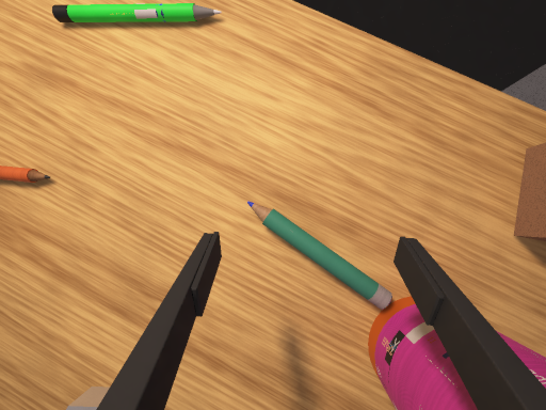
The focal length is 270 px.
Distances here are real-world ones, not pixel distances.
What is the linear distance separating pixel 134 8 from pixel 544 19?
2.116 ft

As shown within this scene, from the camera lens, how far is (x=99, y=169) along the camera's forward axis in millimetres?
199

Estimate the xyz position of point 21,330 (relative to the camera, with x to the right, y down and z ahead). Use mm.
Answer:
(-180, 90, 196)

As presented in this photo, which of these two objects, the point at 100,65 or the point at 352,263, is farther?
the point at 100,65

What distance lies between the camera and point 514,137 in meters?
0.180

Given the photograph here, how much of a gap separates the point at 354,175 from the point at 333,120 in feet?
0.135

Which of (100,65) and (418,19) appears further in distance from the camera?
(418,19)

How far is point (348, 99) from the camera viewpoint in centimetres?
18.9

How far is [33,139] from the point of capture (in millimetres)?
204

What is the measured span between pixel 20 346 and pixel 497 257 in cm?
33.3

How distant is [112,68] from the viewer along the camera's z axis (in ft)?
0.665

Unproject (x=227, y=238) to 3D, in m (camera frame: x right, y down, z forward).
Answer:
(-0.031, 0.023, 0.189)

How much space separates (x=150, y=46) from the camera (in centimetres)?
20.2

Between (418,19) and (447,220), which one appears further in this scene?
(418,19)

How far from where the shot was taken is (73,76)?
0.204m

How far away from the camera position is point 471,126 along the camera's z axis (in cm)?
18.2

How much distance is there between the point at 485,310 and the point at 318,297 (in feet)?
0.349

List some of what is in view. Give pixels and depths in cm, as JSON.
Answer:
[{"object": "pen", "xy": [131, 13], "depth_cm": 19.4}, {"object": "marker", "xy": [323, 256], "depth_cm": 17.1}]
